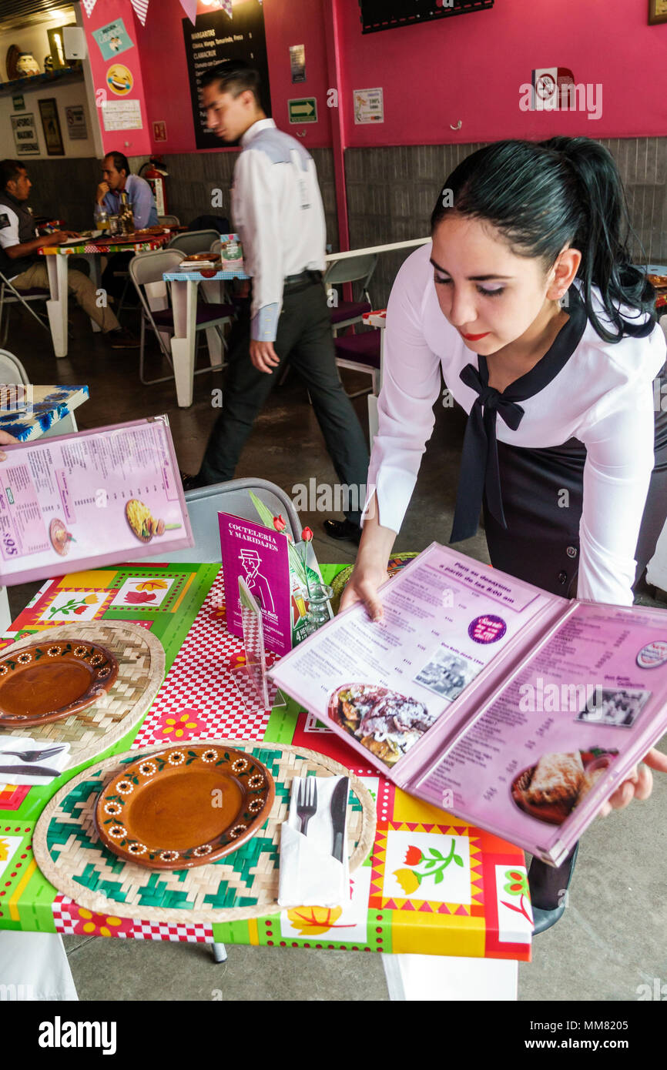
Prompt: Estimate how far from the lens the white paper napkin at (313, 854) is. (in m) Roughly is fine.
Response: Approximately 1.36 metres.

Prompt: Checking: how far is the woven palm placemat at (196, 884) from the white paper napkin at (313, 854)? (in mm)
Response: Approximately 135 millimetres.

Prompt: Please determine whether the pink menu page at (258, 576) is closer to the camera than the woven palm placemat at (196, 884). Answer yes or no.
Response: No.

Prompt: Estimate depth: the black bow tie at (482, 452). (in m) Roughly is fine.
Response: Approximately 2.00 metres.

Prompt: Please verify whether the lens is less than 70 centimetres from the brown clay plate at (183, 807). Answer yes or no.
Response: No.

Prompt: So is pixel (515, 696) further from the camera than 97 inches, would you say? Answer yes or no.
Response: No.

